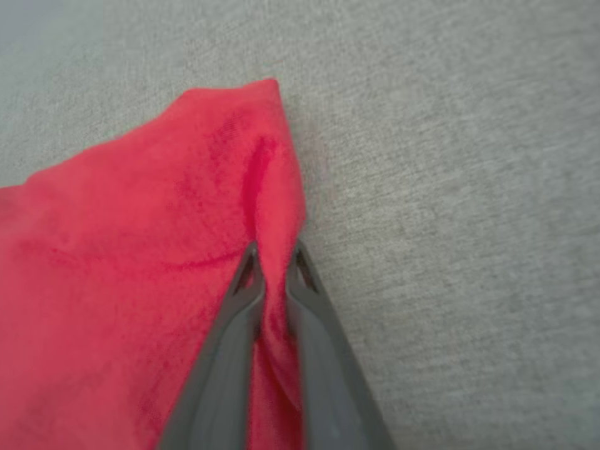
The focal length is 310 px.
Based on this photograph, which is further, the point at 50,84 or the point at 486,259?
the point at 50,84

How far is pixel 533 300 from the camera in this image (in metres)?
0.091

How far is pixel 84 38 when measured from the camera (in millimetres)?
179

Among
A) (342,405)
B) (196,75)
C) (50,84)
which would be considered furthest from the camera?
(50,84)

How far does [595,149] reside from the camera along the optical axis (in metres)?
0.096

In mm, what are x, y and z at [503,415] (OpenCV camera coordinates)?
(54, 51, 88)

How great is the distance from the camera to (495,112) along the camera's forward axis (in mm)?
105

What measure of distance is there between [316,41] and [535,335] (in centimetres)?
12.6

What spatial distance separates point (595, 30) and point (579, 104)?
28 mm

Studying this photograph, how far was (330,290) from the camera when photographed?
0.104 metres

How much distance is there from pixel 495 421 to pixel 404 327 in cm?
3.2

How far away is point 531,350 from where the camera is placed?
0.292ft

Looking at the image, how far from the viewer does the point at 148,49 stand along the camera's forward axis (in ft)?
0.511

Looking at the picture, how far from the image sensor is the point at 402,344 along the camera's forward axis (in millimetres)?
96

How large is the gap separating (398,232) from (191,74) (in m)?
0.117

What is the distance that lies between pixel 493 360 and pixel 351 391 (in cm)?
5.3

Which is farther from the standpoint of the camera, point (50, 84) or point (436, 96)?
point (50, 84)

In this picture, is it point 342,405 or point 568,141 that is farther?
point 568,141

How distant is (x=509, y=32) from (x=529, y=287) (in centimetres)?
8.4

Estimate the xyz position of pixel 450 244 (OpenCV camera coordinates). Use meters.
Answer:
(0.045, 0.006, 0.099)

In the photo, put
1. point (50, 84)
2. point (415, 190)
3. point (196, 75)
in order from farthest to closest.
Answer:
point (50, 84) → point (196, 75) → point (415, 190)

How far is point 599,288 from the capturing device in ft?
0.290

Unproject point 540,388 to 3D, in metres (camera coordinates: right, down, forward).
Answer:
(0.064, 0.043, 0.087)
